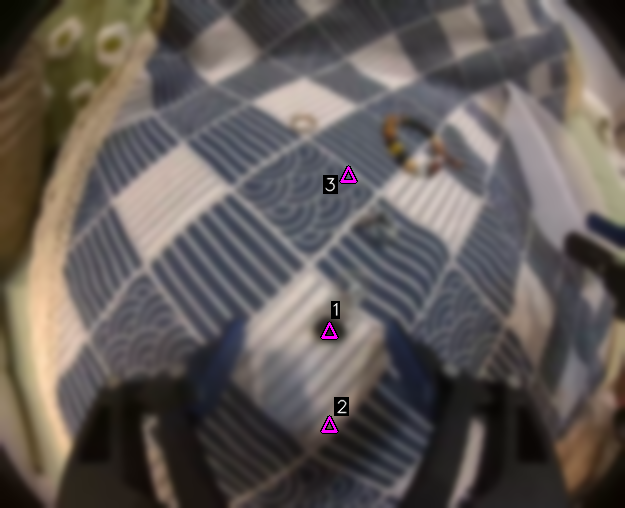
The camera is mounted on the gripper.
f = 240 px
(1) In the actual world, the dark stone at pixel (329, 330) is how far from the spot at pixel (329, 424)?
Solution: 55 millimeters
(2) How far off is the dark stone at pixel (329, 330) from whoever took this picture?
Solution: 119 millimeters
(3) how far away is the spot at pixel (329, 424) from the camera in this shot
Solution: 110 millimeters
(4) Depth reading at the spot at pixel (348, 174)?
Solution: 166 millimeters
